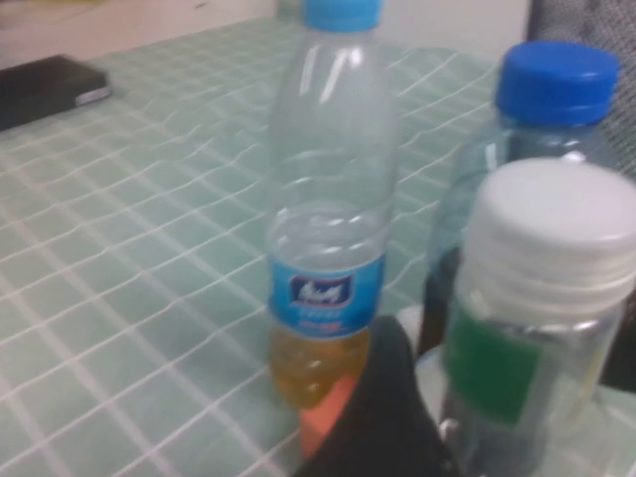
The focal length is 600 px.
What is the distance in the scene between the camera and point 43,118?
677mm

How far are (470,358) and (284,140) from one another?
5.67 inches

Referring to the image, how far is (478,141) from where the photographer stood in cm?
24.4

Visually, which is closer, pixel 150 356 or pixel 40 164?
pixel 150 356

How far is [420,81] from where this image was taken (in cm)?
81.3

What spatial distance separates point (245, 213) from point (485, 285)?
38.2 centimetres

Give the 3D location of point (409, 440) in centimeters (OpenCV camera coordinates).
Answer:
(1.1, 2.3, 7.4)

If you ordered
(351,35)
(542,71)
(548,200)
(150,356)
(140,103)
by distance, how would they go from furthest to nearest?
1. (140,103)
2. (150,356)
3. (351,35)
4. (542,71)
5. (548,200)

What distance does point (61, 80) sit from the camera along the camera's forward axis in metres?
0.695

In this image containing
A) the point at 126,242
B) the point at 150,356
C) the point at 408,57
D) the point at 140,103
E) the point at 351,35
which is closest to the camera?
the point at 351,35

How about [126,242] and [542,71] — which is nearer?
[542,71]

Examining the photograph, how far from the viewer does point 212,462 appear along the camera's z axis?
1.002ft

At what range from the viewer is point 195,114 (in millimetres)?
689

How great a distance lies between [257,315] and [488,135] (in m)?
0.211

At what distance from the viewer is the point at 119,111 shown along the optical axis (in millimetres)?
697

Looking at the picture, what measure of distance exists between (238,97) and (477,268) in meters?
0.637

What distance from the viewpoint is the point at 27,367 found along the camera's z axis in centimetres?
36.1

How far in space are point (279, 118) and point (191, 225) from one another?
9.66 inches

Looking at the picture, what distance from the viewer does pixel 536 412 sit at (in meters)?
0.151

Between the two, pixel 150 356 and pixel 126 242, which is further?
pixel 126 242

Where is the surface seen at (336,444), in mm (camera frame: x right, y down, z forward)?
(3, 24, 74)

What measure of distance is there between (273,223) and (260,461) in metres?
0.122

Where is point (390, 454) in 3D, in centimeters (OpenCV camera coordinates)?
(0.9, 2.4, 7.1)
